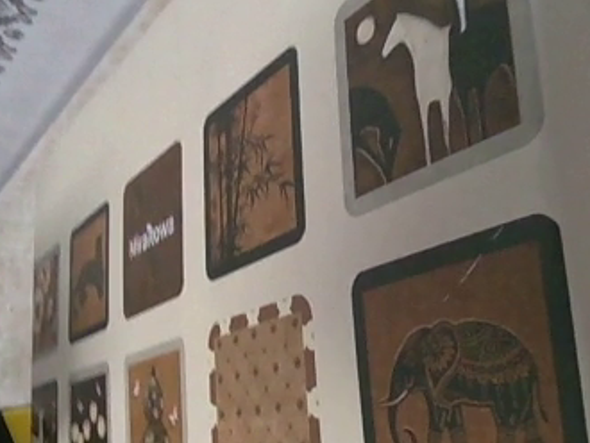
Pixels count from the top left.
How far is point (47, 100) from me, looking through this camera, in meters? 0.667 m
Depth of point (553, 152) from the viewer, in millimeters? 88 mm
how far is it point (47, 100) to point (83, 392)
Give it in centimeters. 49.6 cm
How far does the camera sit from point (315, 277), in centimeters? 12.6 cm
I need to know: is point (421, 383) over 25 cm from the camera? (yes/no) No
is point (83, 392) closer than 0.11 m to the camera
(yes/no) No
